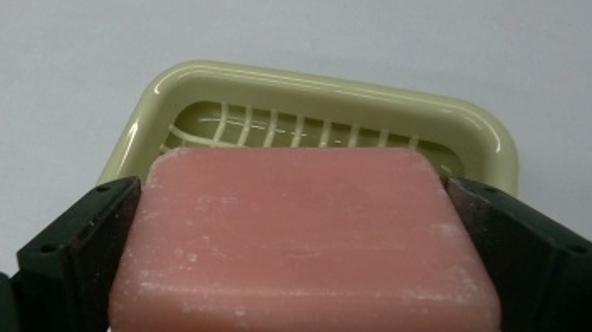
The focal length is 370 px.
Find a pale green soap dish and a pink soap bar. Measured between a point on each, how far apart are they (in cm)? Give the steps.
Pale green soap dish: pixel (212, 103), depth ≈ 14.0 cm
Pink soap bar: pixel (358, 279), depth ≈ 6.5 cm
Gap in the image plane ≈ 5.9 cm
Depth gap = 14.0 - 6.5 = 7.5 cm
Straight-line distance = √(gap in the image plane² + depth gap²) = √(5.9² + 7.5²) = 9.5 cm
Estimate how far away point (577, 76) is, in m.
0.145
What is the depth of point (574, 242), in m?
0.063
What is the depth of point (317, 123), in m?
0.131
